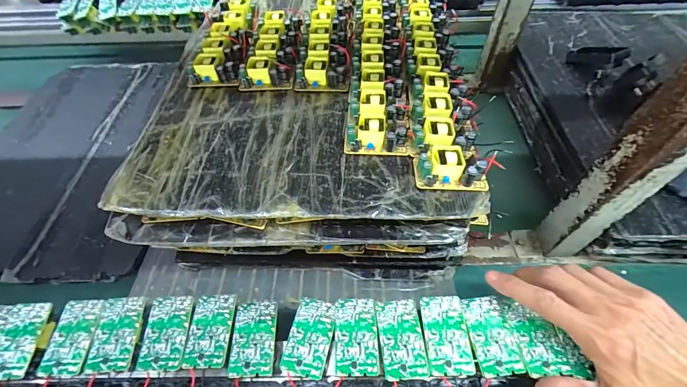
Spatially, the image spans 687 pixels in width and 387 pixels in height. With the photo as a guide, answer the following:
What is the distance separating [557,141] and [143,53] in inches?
32.35

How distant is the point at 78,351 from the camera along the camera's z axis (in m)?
0.287

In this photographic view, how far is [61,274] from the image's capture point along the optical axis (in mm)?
407

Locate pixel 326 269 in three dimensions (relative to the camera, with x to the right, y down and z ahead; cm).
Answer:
(-2.1, 9.6, 40.5)

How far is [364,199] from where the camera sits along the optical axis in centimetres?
28.8

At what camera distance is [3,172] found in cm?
52.1

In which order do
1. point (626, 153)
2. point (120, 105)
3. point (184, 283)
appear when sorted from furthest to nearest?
point (120, 105) → point (184, 283) → point (626, 153)

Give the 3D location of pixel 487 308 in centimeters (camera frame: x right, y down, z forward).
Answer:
(13.2, 10.5, 29.6)

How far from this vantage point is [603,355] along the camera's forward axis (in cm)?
24.3

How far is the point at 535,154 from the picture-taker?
20.01 inches

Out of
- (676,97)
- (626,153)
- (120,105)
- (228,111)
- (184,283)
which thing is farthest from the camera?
(120,105)

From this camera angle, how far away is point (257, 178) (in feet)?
1.002

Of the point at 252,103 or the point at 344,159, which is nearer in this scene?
the point at 344,159

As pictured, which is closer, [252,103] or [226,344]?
[226,344]

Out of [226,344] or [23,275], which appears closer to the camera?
[226,344]

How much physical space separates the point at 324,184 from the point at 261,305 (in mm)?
130

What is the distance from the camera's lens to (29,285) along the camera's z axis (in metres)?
0.408

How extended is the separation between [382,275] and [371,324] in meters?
0.105

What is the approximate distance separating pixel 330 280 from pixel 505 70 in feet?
1.589

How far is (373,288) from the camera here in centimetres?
38.8

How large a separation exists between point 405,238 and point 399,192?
0.141 ft

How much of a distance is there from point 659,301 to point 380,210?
240 mm

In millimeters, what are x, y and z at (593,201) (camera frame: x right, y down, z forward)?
(251, 8, 323)
